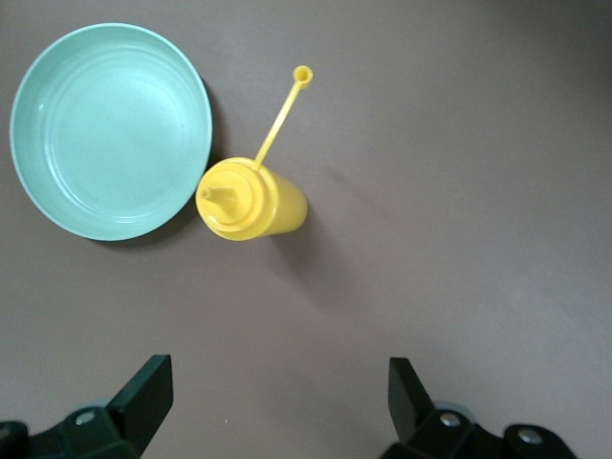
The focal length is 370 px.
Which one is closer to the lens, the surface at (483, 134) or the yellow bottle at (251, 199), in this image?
yellow bottle at (251, 199)
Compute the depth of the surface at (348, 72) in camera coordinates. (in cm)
33.8
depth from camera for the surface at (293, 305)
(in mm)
346
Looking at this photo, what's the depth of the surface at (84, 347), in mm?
372
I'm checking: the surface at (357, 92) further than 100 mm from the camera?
Yes
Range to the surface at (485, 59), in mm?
324
